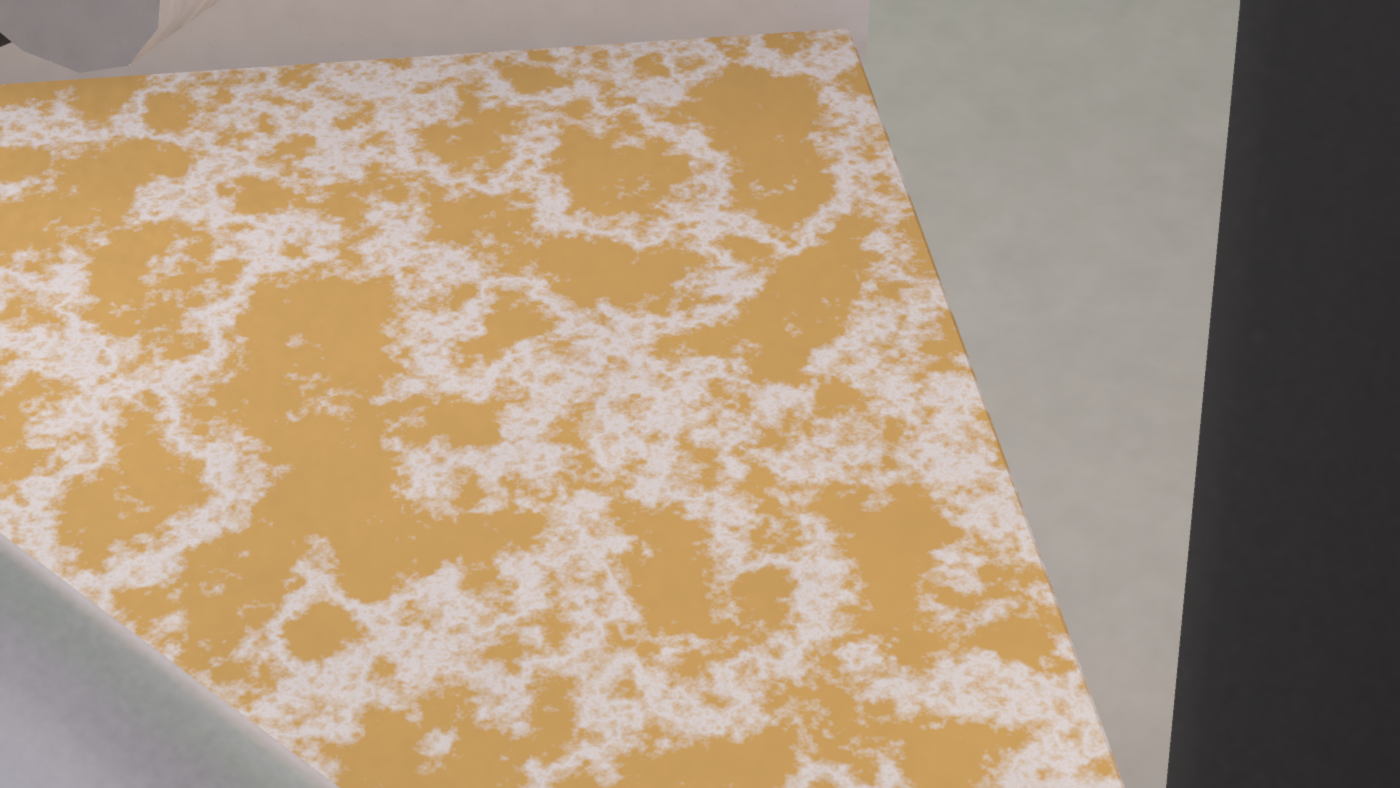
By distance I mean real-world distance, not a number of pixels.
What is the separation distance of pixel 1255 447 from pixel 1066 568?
1.549 m

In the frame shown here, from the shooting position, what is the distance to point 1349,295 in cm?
32.6

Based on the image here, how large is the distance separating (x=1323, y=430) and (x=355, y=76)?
3.183 feet

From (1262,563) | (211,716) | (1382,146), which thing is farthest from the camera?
(1262,563)

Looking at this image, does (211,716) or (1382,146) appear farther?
(1382,146)

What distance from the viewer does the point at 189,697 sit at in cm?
25.9

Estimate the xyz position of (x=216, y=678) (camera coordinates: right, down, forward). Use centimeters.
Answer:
(-19.2, 11.3, 93.1)

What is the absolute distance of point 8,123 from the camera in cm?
121.7

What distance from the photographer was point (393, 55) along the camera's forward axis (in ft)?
4.160

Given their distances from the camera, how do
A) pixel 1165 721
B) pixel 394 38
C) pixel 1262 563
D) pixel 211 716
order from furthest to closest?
pixel 1165 721, pixel 394 38, pixel 1262 563, pixel 211 716

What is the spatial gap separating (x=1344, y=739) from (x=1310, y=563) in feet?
0.124

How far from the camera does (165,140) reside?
1.208 meters

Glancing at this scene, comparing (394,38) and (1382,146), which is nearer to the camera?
(1382,146)

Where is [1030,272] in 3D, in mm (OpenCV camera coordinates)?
(307, -113, 2172)

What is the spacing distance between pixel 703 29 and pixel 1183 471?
2.753ft

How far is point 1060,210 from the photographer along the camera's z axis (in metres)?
2.246

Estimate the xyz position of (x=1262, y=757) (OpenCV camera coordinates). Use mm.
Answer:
(93, 60, 387)

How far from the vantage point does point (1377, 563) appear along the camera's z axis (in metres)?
0.354

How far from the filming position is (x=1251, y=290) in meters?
0.339

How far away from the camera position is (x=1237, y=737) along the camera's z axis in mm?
389

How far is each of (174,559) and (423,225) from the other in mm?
248

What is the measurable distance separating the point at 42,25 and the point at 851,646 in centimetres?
56.0
